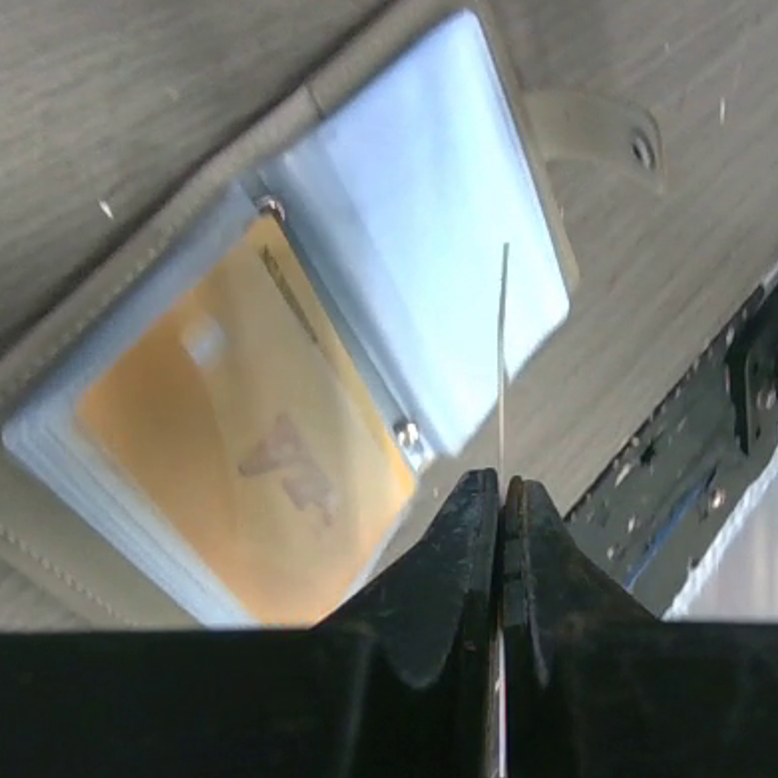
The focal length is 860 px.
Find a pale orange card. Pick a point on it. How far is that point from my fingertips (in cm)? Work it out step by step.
Where the fingertips would meet: at (492, 492), depth ≈ 14.9 cm
Pale orange card: at (227, 412), depth ≈ 16.6 cm
Forward = object depth - fingertip depth = 16.6 - 14.9 = 1.7 cm
Right of the fingertips ≈ -5.2 cm
Down from the fingertips ≈ -1.3 cm
Total distance = √(forward² + right² + down²) = √(1.7² + (-5.2)² + (-1.3)²) = 5.6 cm
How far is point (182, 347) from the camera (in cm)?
15.6
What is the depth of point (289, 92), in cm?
17.8
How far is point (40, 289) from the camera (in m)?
0.147
